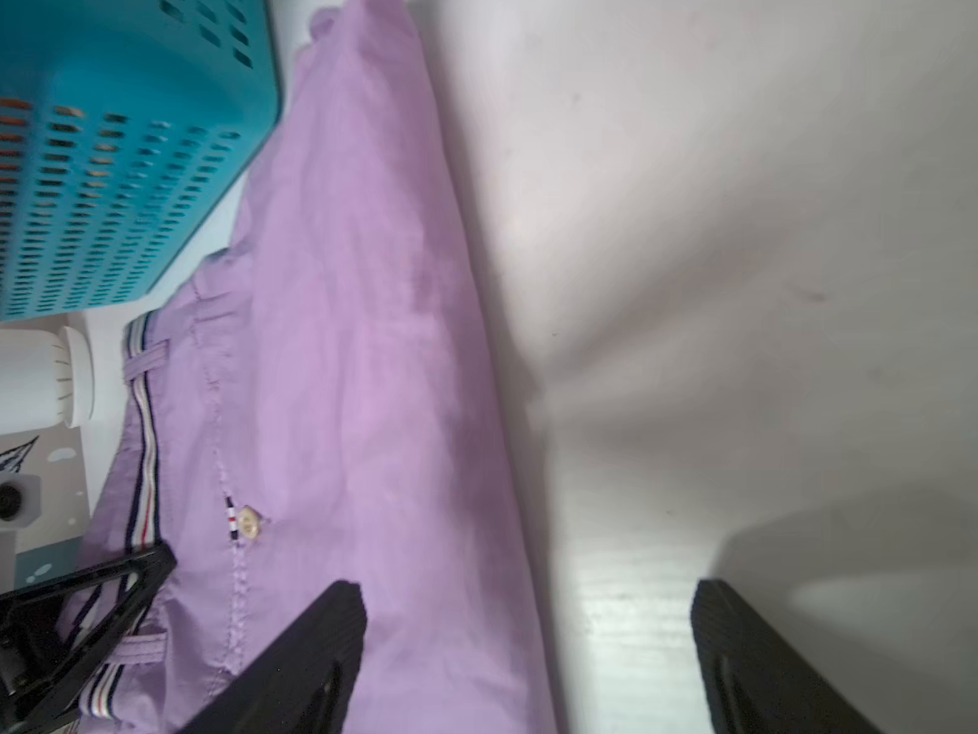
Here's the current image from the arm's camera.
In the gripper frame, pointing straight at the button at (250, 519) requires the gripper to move down.
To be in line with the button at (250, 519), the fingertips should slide 5.2 in to the left.
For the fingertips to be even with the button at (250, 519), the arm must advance 3.4 in.
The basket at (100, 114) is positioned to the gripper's left.
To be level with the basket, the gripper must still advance 4.5 in.
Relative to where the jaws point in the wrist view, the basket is 3.7 in up.
